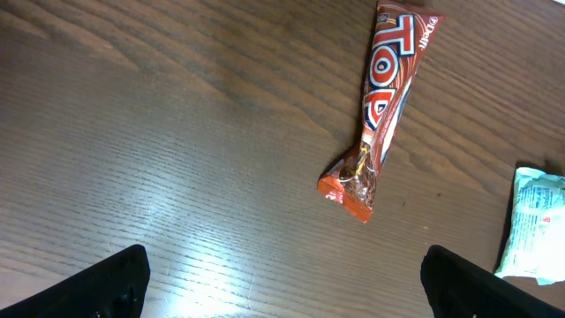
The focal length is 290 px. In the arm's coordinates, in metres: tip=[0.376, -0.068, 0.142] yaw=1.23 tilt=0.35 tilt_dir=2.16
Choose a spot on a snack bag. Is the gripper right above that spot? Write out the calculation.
Snack bag: pixel (534, 252)
Going straight down, the gripper lands at: (244, 168)
Error right in the picture ≈ 0.294 m
Error up in the picture ≈ -0.094 m
Picture right, in the arm's axes = (cos(yaw), sin(yaw)) = (cos(1.23), sin(1.23)) = (0.334, 0.942)
Picture up, in the arm's axes = (-sin(yaw), cos(yaw)) = (-0.942, 0.334)
Move = error right × picture right + error up × picture up = 0.294 × (0.334, 0.942) + (-0.094) × (-0.942, 0.334) = (0.187, 0.246) m
New position = tip + move = (0.376, -0.068) + (0.187, 0.246) = (0.563, 0.178) m
Distance to move = √(0.187² + 0.246²) = 0.309 m
Lined up (within 0.02 m)? 0.309 ≥ 0.02, so no
